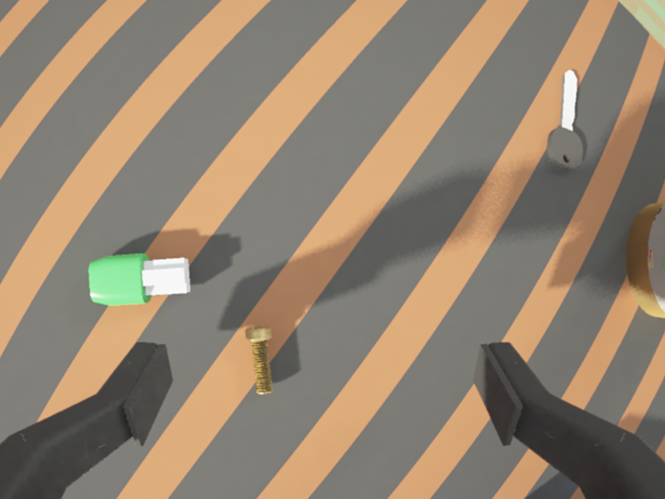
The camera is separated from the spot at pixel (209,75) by 158 mm.
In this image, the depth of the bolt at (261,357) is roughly 149 mm.
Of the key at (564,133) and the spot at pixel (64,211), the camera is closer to the spot at pixel (64,211).
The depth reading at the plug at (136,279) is 139 mm.
